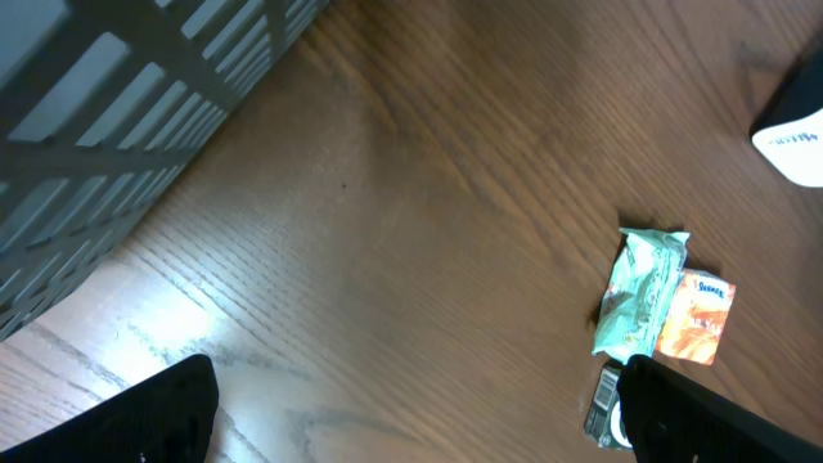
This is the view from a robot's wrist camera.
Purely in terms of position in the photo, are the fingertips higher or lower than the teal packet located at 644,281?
Lower.

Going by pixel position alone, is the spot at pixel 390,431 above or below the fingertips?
Below.

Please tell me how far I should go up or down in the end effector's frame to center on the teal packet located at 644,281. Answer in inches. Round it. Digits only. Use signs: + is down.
4

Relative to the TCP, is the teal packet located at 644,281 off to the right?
Yes.

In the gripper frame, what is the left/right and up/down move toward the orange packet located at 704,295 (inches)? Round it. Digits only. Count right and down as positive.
[10, 5]

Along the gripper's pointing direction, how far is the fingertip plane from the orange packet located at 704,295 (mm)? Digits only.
220

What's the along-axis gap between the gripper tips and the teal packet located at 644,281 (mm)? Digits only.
210

